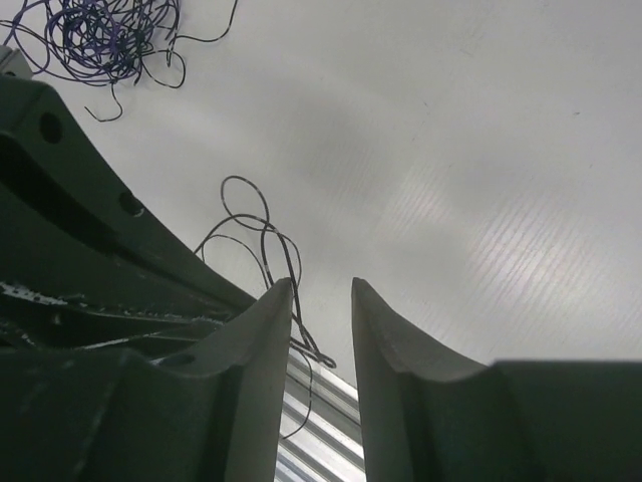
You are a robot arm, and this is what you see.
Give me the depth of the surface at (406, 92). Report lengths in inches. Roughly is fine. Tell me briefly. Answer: From the lens, the surface at (406, 92) is about 12in away.
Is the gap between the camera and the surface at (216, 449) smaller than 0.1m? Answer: yes
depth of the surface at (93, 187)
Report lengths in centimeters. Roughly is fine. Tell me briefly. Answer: The surface at (93, 187) appears at a camera distance of 11cm.
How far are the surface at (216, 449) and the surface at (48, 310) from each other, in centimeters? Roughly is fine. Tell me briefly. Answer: The actual distance between the surface at (216, 449) and the surface at (48, 310) is close to 8cm.
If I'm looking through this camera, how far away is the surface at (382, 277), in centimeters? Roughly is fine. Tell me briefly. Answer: The range from the camera to the surface at (382, 277) is 31cm.
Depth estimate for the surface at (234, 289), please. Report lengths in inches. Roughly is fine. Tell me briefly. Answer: From where the picture was taken, the surface at (234, 289) is about 6in away.
